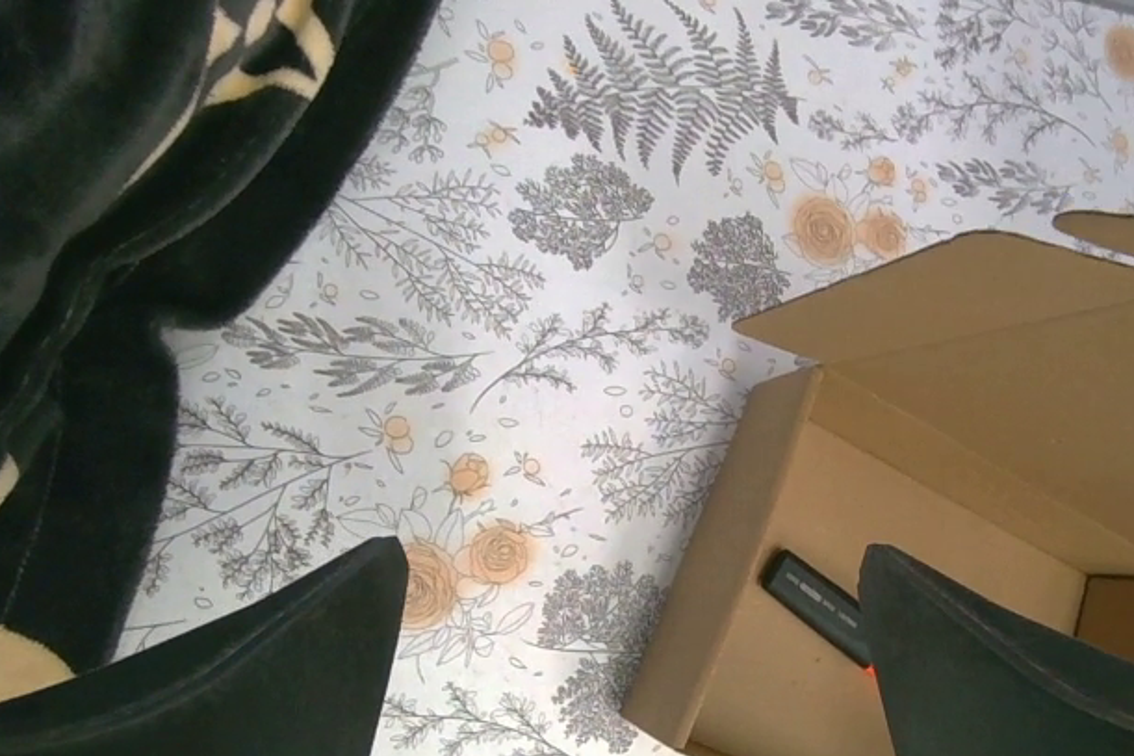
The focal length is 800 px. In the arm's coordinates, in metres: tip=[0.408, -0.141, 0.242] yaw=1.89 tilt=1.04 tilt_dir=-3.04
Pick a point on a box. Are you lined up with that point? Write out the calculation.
Box: pixel (1084, 422)
Going straight down, the gripper lands at: (465, 553)
Offset right in the image ≈ 0.220 m
Offset up in the image ≈ 0.053 m
Image right, in the arm's axes = (cos(yaw), sin(yaw)) = (cos(1.89), sin(1.89)) = (-0.314, 0.949)
Image up, in the arm's axes = (-sin(yaw), cos(yaw)) = (-0.949, -0.314)
Move = offset right * image right + offset up * image up = 0.220 * (-0.314, 0.949) + 0.053 * (-0.949, -0.314) = (-0.119, 0.192) m
New position = tip + move = (0.408, -0.141) + (-0.119, 0.192) = (0.289, 0.051) m
Length of the move = sqrt((-0.119)^2 + 0.192^2) = 0.226 m
Lined up (within 0.02 m)? 0.226 >= 0.02, so no
